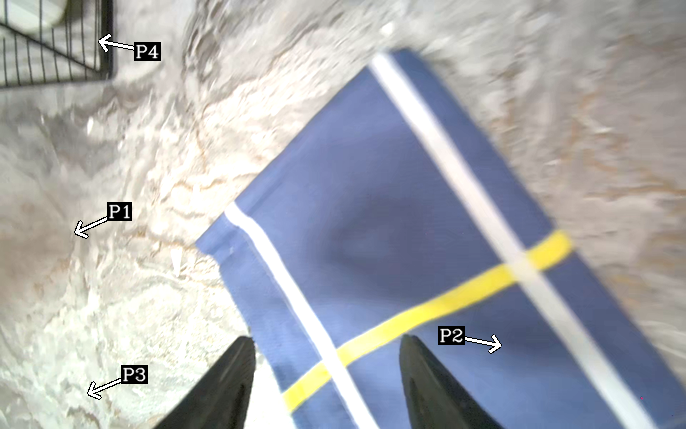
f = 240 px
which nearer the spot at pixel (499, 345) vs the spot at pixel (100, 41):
the spot at pixel (499, 345)
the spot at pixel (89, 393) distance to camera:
0.22 metres
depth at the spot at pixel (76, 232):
0.21 metres
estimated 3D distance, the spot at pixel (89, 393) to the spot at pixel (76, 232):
0.14 metres
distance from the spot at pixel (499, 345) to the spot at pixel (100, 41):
0.34 metres
